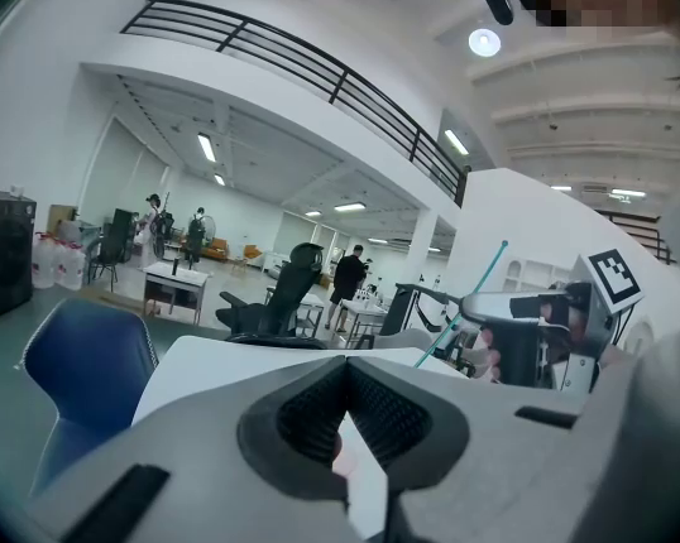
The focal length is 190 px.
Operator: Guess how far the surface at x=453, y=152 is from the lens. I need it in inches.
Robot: About 136.2 inches.
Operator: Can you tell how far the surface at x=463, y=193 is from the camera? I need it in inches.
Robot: It's 133.3 inches away.
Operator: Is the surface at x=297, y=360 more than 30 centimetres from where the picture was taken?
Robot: Yes.
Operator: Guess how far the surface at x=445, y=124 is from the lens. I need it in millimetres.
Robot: Roughly 3073 millimetres from the viewpoint.
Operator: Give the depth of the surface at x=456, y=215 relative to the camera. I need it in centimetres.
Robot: Somewhere near 321.4 centimetres.
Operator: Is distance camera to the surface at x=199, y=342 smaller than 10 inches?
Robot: No.
